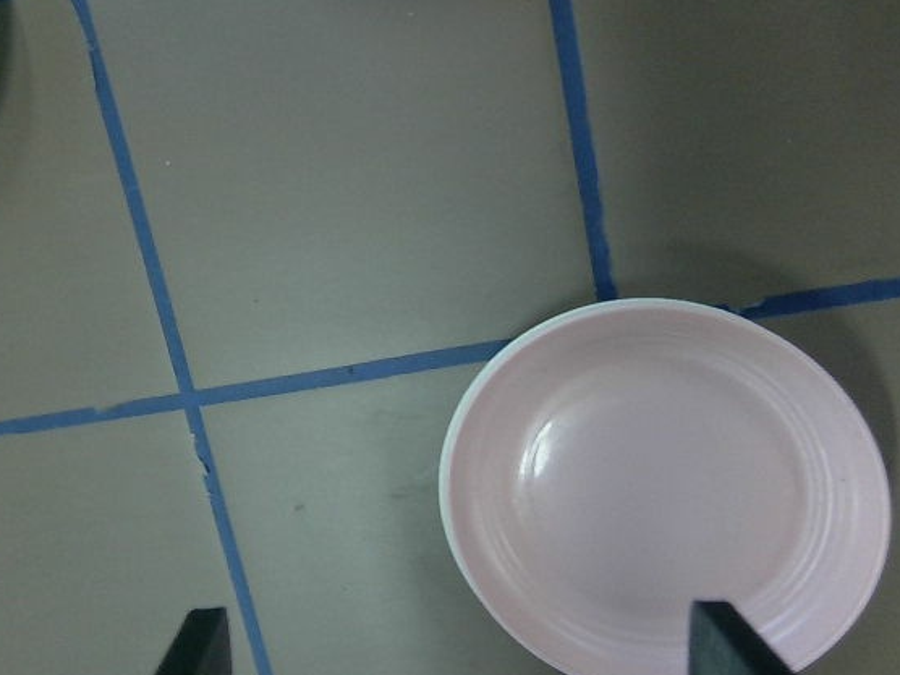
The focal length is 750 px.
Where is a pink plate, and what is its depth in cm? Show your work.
Pixel: (648, 458)
Opposite edges: (453, 553), (872, 439)
Apparent span = sqrt((872 - 453)^2 + (553 - 439)^2) = 434 px
True span: about 20.2 cm
Depth = focal length * true span / apparent span = 750 * 20.2 / 434 = 34.9 cm
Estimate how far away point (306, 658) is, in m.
0.47
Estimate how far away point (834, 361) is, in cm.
35.9
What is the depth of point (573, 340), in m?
0.36
